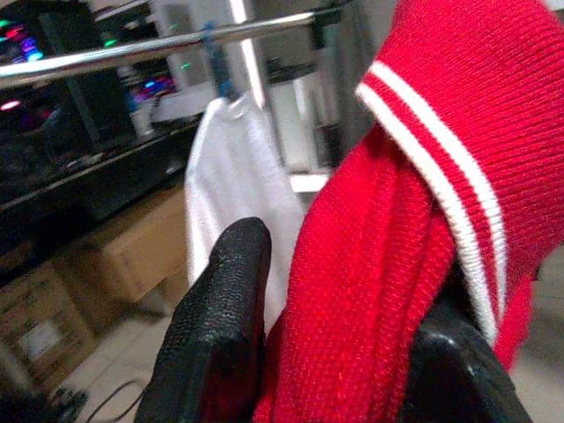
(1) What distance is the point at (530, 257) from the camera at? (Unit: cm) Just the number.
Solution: 6.7
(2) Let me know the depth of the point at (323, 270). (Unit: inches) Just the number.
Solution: 2.5
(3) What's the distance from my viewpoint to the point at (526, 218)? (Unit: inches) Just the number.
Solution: 2.4
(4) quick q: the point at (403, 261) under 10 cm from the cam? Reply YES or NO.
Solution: YES
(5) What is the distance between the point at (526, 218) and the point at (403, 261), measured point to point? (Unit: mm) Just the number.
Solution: 24
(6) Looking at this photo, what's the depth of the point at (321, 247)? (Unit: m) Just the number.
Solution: 0.065
